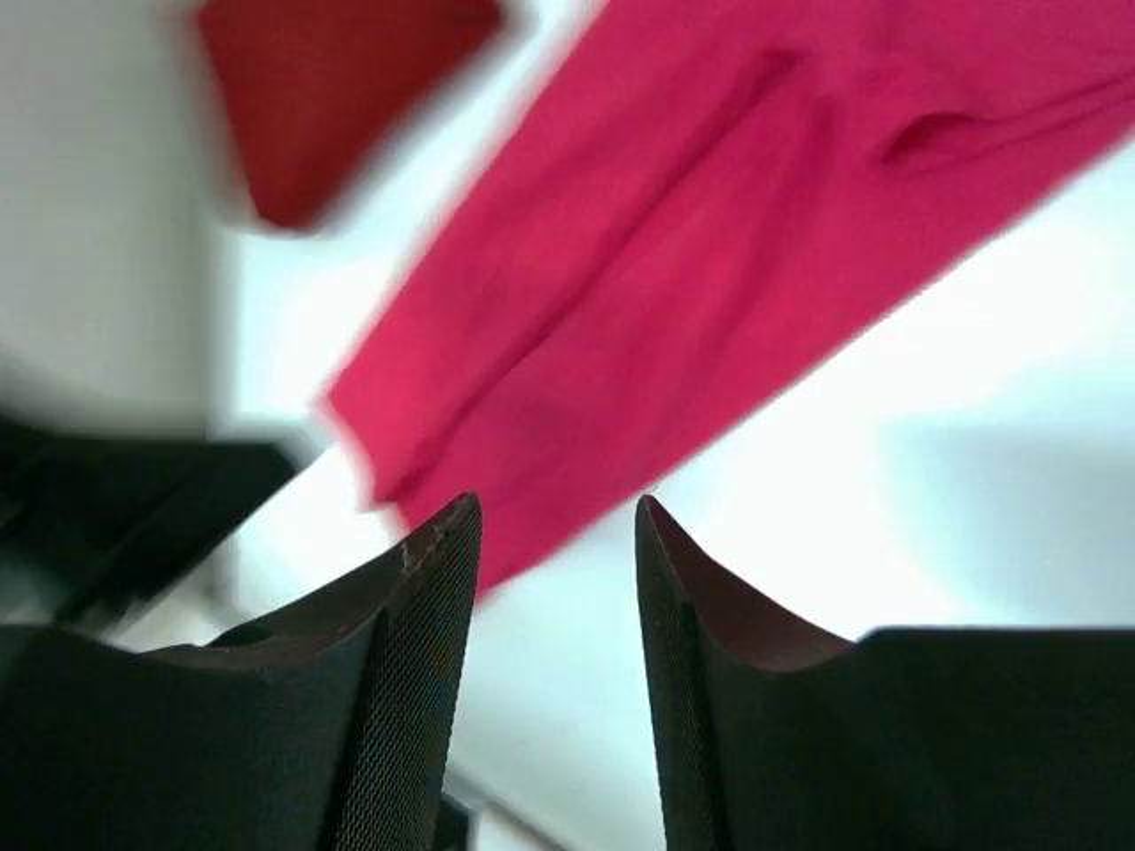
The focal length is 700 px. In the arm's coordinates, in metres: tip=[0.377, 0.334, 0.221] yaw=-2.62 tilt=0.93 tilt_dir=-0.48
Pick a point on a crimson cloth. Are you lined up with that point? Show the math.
Crimson cloth: at (735, 178)
Where the gripper would land if lowered straight down: (836, 415)
Error right in the image ≈ -0.048 m
Error up in the image ≈ 0.106 m
Image right, in the arm's axes = (cos(yaw), sin(yaw)) = (cos(-2.62), sin(-2.62)) = (-0.867, -0.498)
Image up, in the arm's axes = (-sin(yaw), cos(yaw)) = (0.498, -0.867)
Move = error right × image right + error up × image up = -0.048 × (-0.867, -0.498) + 0.106 × (0.498, -0.867) = (0.094, -0.068) m
New position = tip + move = (0.377, 0.334) + (0.094, -0.068) = (0.471, 0.266) m
Length of the move = √(0.094² + (-0.068)²) = 0.116 m
Lined up (within 0.02 m)? 0.116 ≥ 0.02, so no
